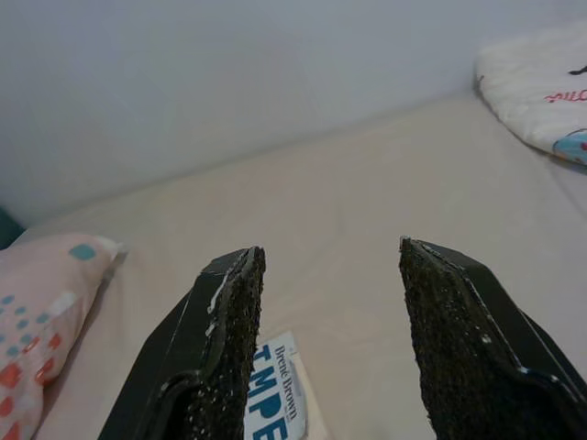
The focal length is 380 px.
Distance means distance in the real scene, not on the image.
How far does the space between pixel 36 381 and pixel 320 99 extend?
73.7 centimetres

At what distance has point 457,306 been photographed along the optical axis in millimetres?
73

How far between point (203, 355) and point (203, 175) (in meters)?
0.903

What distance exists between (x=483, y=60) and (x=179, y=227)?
2.485ft

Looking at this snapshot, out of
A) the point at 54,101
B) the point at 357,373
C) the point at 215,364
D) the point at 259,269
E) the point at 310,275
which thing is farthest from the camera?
the point at 54,101

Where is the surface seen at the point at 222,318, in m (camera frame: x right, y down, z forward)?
(-0.014, 0.018, 0.070)

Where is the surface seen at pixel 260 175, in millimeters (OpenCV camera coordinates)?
(-79, -100, 849)

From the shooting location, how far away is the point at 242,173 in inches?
34.63

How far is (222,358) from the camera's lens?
0.067 meters

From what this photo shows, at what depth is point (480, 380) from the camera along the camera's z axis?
65 millimetres

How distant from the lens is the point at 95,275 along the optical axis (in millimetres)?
675

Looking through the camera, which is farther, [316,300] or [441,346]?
[316,300]

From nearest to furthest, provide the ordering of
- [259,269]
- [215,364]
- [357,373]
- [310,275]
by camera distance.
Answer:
1. [215,364]
2. [259,269]
3. [357,373]
4. [310,275]

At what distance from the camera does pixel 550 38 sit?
805mm

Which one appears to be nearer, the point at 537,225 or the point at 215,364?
the point at 215,364

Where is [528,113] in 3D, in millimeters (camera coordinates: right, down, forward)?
(418, -193, 674)

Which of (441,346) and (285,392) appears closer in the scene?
(441,346)

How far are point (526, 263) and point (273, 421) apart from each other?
364 mm

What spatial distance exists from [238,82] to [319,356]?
622mm

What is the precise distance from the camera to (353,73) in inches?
33.14

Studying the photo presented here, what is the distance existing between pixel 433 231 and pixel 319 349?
247 millimetres

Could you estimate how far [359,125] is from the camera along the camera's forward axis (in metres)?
0.892

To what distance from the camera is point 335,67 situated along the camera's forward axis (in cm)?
83.3
